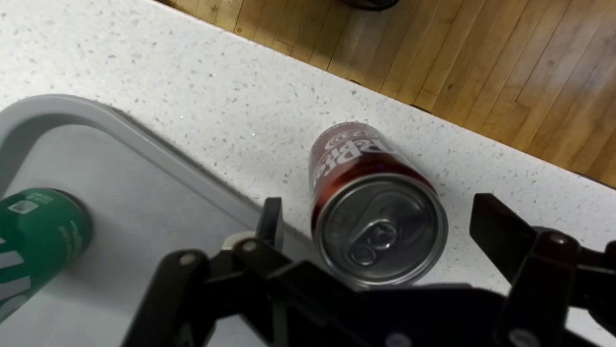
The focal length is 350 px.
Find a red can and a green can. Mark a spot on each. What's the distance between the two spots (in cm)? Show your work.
Red can: at (379, 217), depth ≈ 14.0 cm
Green can: at (45, 227), depth ≈ 20.8 cm
Gap across the image ≈ 18.5 cm
Depth gap = 20.8 − 14.0 = 6.8 cm
Straight-line distance = √(gap across the image² + depth gap²) = √(18.5² + 6.8²) = 19.7 cm
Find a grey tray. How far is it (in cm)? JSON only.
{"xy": [75, 150], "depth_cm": 23.1}
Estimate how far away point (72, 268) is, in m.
0.258
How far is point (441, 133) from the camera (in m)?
0.238
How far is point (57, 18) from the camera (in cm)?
21.0
